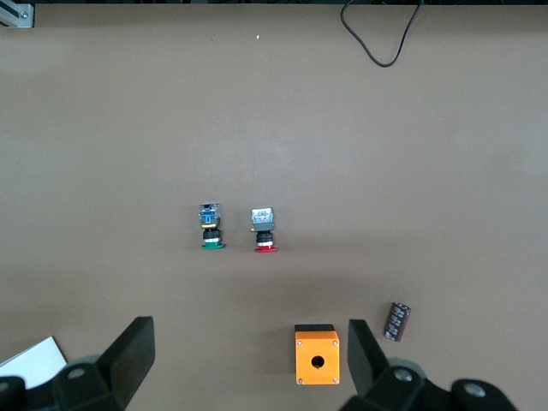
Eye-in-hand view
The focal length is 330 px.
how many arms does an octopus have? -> eight
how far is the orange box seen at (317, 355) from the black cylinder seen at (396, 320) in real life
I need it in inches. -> About 6.1 inches, straight-line.
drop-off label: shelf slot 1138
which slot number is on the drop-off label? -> slot 1138
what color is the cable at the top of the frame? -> dark, black or dark grey
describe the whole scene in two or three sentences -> A plain grey-beige surface fills most of the view, with a few small items on it. Two small stacked-looking objects stand near the middle, with a block and a dark cylindrical item closer to the camera. Black gripper parts show at the bottom edge and a dark cable loops in at the top.
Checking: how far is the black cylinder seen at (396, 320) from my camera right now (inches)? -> It's 22.9 inches away.
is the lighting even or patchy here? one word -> Even
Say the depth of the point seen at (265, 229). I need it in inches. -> I'd estimate 22.5 inches.
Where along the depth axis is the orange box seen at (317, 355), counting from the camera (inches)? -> 21.6 inches, roughly.
